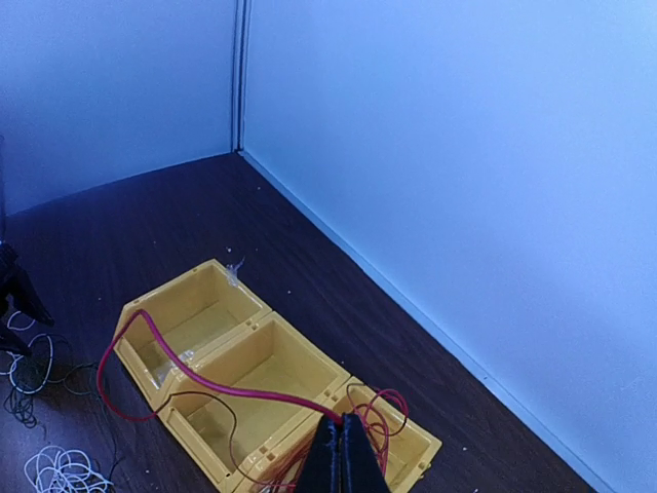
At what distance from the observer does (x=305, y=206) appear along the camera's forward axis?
0.732 metres

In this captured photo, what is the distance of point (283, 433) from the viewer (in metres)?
0.287

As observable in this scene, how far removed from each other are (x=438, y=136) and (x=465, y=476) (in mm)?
435

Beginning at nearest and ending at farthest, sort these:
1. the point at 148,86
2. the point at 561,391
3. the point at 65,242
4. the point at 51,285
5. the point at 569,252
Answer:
1. the point at 569,252
2. the point at 561,391
3. the point at 51,285
4. the point at 65,242
5. the point at 148,86

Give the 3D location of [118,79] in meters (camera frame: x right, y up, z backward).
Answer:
(-0.486, 0.372, -0.623)

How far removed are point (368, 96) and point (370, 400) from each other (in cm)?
43.2

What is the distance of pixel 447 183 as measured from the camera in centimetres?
44.9

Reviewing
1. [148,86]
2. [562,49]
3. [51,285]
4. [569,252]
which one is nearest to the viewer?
[562,49]

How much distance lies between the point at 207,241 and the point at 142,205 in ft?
0.641

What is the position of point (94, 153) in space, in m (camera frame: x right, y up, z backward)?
(-0.573, 0.218, -0.683)

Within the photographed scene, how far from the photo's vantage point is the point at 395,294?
0.578m

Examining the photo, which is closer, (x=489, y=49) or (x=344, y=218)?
(x=489, y=49)

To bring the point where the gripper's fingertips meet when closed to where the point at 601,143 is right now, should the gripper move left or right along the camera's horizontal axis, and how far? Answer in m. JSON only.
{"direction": "right", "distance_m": 0.270}

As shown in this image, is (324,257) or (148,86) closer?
(324,257)

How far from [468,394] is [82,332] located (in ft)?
1.820

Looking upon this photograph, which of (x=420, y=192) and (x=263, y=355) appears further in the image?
(x=420, y=192)

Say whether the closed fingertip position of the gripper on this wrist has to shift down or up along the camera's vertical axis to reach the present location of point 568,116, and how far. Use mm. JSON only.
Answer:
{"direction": "up", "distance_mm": 188}

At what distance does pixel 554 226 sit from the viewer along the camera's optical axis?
1.120 feet

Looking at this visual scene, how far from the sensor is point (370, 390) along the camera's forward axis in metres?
0.337

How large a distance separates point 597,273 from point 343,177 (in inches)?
17.47

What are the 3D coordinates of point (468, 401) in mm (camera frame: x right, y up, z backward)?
(185, -215, -420)

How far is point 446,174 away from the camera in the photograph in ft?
1.465

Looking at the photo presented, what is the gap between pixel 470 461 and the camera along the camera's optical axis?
1.145ft

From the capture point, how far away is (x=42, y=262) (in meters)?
0.478

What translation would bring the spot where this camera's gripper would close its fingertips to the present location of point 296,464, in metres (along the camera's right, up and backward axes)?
(-0.042, -0.184, -0.233)

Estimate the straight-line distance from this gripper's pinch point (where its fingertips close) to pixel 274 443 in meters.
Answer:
0.231

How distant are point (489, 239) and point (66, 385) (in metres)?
0.586
